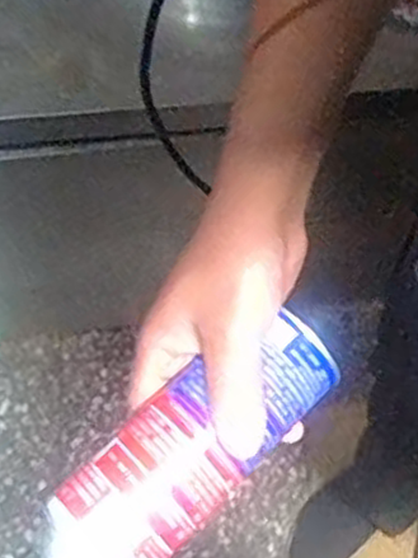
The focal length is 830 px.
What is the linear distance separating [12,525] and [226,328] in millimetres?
1067

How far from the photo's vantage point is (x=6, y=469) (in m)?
1.41

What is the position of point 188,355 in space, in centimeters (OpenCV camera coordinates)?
(-1.0, 4.1, 47.3)

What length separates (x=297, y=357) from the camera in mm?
458

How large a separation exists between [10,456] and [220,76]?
84.4cm

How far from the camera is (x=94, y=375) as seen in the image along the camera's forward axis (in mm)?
1461

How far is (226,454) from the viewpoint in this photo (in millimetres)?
446

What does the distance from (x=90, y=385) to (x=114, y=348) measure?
72 mm

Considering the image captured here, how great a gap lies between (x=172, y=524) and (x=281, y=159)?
0.652ft

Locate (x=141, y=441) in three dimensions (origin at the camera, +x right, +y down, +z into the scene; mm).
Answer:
(-34, 83, 450)

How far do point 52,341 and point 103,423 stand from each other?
169 millimetres

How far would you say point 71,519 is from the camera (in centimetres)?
44.0

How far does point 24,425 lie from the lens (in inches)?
56.54

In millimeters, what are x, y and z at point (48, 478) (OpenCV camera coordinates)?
(-250, 312, 1399)

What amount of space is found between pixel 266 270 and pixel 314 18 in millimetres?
143

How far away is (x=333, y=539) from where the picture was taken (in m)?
1.32

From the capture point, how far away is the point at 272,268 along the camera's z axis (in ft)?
1.49

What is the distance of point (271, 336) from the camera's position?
0.45 meters
